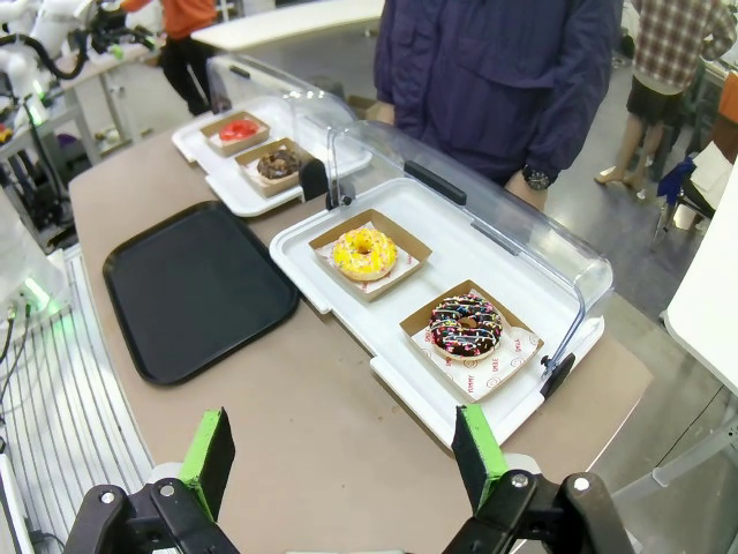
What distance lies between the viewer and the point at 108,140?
111.64 inches

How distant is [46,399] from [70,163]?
8.499ft

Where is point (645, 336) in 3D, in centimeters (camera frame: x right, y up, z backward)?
(120.8, -22.2, -153.7)

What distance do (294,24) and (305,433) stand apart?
173.2 cm

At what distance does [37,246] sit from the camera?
2.435 feet

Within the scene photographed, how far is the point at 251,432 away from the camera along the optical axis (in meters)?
0.463

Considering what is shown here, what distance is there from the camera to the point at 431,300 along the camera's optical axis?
541 mm

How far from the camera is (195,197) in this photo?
775mm

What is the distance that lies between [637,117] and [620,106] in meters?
1.761

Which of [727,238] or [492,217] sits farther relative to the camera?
[727,238]

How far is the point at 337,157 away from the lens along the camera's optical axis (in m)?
0.670

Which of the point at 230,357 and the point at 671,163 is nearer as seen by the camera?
the point at 230,357

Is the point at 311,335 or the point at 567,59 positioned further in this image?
the point at 567,59

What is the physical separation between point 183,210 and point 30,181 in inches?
94.54

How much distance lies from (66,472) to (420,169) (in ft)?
2.413

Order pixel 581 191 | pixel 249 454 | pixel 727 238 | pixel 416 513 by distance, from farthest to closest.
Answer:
pixel 581 191 → pixel 727 238 → pixel 249 454 → pixel 416 513

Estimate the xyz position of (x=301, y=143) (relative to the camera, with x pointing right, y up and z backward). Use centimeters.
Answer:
(-15.3, 32.0, -89.3)

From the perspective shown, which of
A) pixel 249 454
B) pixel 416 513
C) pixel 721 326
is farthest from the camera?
pixel 721 326

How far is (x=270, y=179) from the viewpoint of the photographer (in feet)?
2.534

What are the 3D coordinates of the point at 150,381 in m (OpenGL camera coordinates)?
(-0.293, -0.128, -0.495)

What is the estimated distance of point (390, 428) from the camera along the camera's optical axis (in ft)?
1.529

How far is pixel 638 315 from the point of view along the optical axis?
1.614 meters

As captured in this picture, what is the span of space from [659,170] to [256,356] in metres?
2.756
